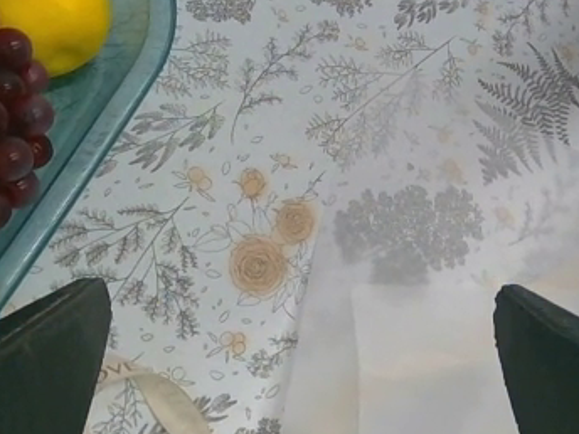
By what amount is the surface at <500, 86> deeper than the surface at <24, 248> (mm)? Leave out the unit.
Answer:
244
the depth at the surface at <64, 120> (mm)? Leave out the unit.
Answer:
396
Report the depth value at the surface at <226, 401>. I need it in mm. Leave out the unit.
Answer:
409
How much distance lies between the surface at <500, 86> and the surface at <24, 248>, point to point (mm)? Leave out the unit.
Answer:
404
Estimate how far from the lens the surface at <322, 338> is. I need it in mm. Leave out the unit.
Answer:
439
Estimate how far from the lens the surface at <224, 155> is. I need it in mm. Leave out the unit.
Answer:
440
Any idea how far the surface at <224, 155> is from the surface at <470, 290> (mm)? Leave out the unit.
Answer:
211
